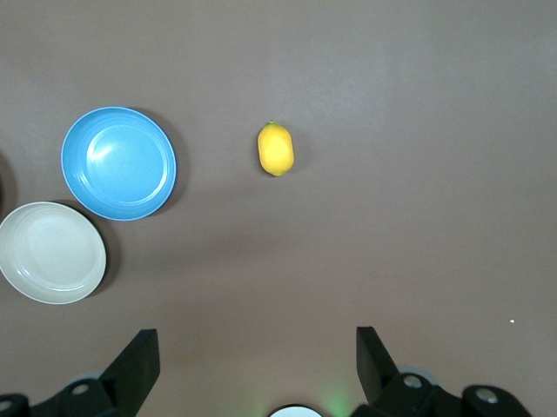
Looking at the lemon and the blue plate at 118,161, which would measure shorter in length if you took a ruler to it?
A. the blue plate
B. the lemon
B. the lemon
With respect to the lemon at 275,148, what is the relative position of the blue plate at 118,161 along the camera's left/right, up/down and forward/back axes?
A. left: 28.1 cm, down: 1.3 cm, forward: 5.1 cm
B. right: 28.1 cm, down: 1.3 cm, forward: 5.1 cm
A. left: 28.1 cm, down: 1.3 cm, forward: 5.1 cm
